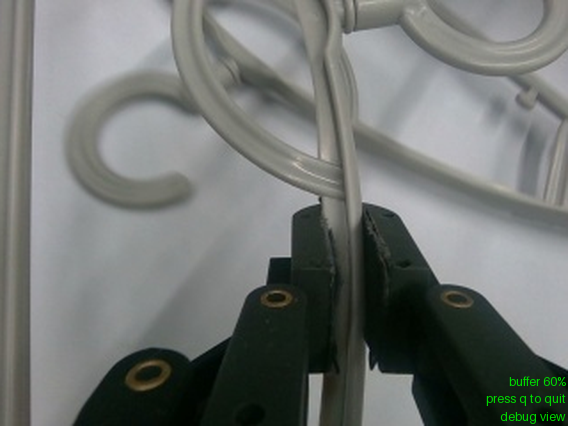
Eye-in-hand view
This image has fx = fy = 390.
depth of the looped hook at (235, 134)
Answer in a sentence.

The looped hook at (235, 134) sits about 9.5 centimetres away.

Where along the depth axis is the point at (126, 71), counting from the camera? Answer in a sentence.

The camera is 19.2 centimetres from the point at (126, 71).

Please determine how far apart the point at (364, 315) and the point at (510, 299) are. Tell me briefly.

About 11.6 centimetres.

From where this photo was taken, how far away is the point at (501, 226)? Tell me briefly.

About 17.8 centimetres from the camera.

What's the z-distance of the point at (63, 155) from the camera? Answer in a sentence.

The point at (63, 155) sits about 17.3 centimetres away.

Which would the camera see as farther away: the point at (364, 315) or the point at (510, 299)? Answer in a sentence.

The point at (510, 299) is the farther one.

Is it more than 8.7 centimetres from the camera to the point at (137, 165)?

Yes

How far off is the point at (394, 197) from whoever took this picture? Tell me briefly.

Depth: 17.9 centimetres.

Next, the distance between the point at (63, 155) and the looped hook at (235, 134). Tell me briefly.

Estimated: 11.4 centimetres.

